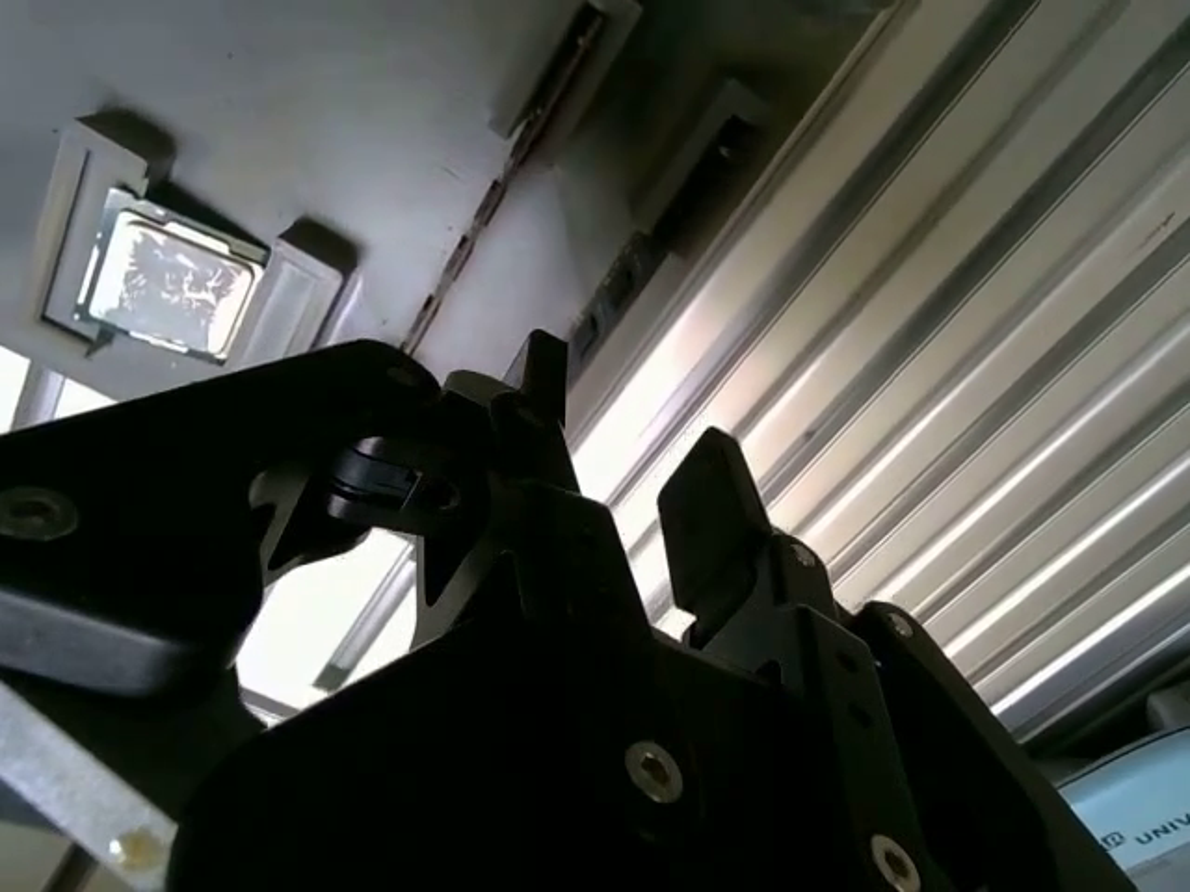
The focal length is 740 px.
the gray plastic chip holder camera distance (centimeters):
17.8
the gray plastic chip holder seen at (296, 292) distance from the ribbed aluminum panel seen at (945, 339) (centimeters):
17.2
